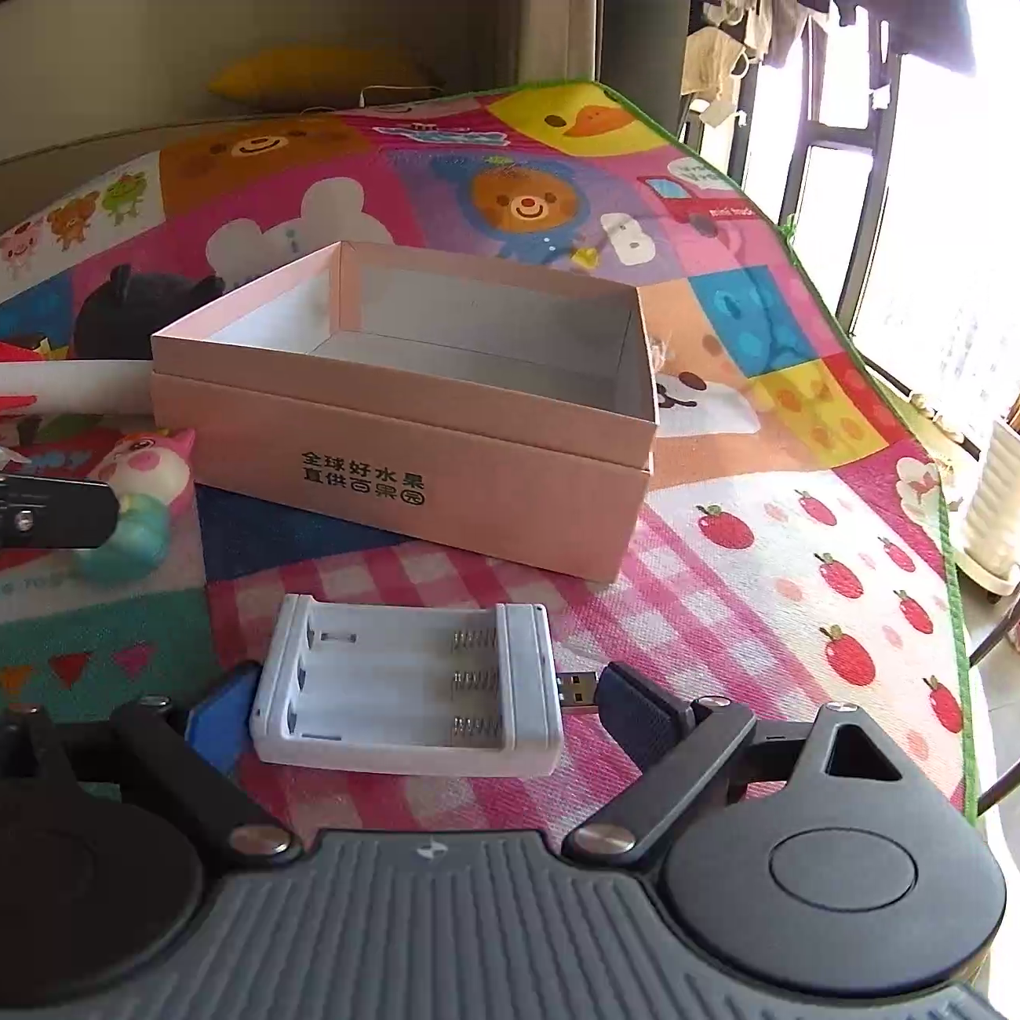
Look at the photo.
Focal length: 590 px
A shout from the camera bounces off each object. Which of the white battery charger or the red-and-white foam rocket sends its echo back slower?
the red-and-white foam rocket
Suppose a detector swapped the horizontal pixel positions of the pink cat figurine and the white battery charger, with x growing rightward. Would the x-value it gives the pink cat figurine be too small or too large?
too large
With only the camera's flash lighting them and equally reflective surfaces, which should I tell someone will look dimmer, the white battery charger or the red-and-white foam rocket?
the red-and-white foam rocket
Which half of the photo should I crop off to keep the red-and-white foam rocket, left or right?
right
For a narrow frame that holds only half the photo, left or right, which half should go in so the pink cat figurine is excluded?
right
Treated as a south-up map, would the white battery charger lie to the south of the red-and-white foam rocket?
no
